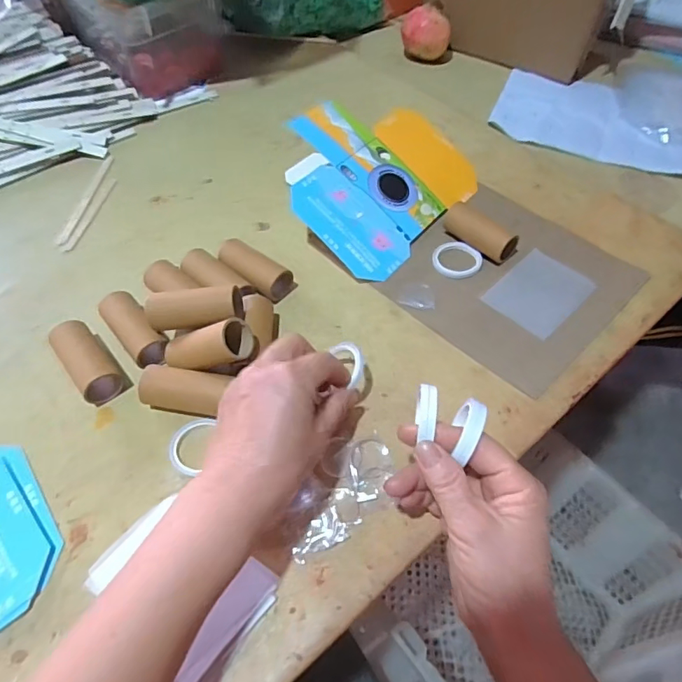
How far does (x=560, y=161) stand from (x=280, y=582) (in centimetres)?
55.9

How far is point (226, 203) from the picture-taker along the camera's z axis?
0.567m

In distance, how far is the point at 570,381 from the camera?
0.410 metres

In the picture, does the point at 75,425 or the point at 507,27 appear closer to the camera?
the point at 75,425

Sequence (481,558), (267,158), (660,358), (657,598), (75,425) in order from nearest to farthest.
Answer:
(481,558)
(75,425)
(267,158)
(657,598)
(660,358)

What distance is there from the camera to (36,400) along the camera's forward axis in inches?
16.08

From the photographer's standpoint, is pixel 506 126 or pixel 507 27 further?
pixel 507 27

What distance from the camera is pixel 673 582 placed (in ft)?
2.465

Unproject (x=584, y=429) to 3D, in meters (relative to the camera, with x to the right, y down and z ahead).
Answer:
(0.600, 0.218, 1.218)

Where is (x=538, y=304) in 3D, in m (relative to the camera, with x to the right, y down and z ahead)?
(0.182, -0.034, 0.454)

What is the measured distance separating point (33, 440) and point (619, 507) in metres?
0.811

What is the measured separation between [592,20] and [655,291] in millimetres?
460

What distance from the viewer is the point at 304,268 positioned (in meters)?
0.496

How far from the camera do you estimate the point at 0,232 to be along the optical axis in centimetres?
51.8

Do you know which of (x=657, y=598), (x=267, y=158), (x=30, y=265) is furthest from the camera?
(x=657, y=598)

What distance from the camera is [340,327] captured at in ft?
1.475

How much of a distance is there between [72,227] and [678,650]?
0.854 m

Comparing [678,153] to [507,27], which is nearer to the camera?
[678,153]

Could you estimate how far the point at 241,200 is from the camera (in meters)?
0.570

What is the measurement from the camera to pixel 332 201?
49.2cm

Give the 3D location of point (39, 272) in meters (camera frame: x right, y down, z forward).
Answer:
(-0.299, -0.068, 0.491)

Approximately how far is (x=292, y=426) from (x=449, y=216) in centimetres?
31.4

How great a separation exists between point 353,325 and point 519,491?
215 millimetres
